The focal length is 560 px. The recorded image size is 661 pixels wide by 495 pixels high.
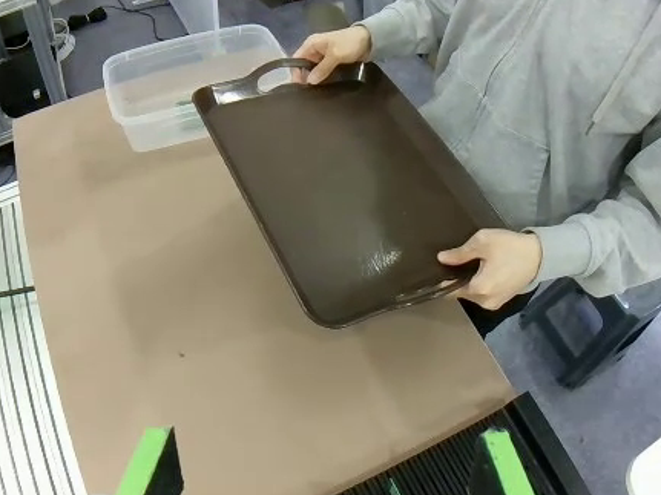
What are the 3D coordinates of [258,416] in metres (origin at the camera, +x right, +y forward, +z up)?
(-0.095, 0.693, -0.221)

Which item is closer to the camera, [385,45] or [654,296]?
[385,45]

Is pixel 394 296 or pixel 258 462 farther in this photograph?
pixel 258 462

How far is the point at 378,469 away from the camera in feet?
2.180

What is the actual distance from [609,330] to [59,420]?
144.1 centimetres

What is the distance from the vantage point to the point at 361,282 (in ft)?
2.012

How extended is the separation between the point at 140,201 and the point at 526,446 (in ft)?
2.318

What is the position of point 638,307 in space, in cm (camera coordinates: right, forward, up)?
(89.2, 141.2, -15.7)

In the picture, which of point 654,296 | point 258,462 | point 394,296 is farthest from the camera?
point 654,296

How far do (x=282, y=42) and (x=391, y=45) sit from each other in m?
1.845

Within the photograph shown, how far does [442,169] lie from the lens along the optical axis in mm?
736

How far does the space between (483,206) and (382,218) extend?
0.452 ft

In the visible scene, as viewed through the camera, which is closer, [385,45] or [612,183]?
[612,183]

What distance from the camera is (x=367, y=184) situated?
0.705 m

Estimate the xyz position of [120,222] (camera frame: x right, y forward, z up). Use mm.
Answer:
(-341, 850, 44)

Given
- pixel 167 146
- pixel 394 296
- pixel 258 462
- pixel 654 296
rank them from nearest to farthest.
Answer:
1. pixel 394 296
2. pixel 258 462
3. pixel 167 146
4. pixel 654 296

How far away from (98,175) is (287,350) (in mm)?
468

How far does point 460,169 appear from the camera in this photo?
2.381ft

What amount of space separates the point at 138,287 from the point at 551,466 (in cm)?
63.9

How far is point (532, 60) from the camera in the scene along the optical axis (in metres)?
0.600

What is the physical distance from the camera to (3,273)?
3.047ft

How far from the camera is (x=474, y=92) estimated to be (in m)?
0.705

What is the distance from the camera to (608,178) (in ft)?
2.130
